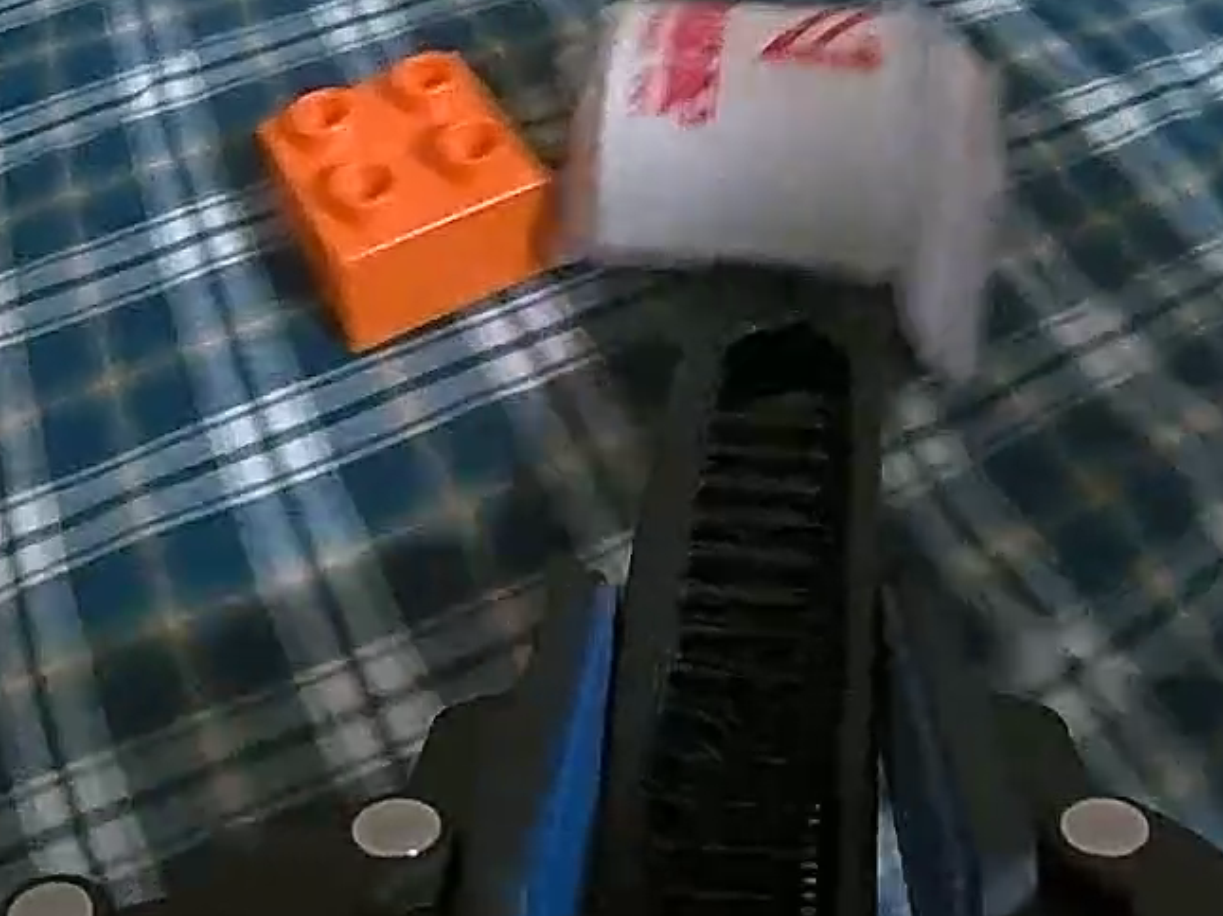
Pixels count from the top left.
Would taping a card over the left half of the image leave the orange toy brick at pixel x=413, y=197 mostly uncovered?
no

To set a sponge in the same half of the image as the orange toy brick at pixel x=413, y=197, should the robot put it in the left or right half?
left

